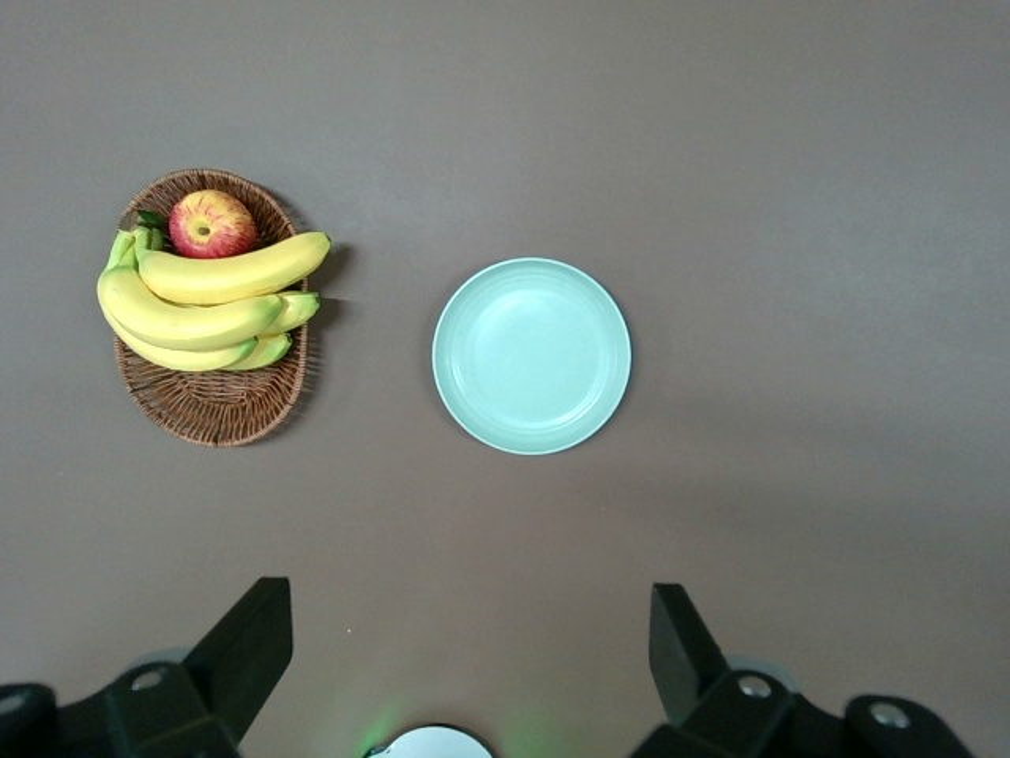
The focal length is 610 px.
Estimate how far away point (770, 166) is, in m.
0.595
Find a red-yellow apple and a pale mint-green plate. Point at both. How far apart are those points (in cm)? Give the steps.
Red-yellow apple: pixel (212, 225), depth ≈ 56.5 cm
Pale mint-green plate: pixel (531, 351), depth ≈ 63.4 cm
Offset across the image ≈ 32.0 cm
Depth offset = 63.4 - 56.5 = 6.9 cm
Total distance = √(offset across the image² + depth offset²) = √(32.0² + 6.9²) = 32.7 cm
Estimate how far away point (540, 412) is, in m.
0.640
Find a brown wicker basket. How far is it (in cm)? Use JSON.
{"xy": [215, 409], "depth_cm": 65.8}
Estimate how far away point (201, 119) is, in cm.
62.1
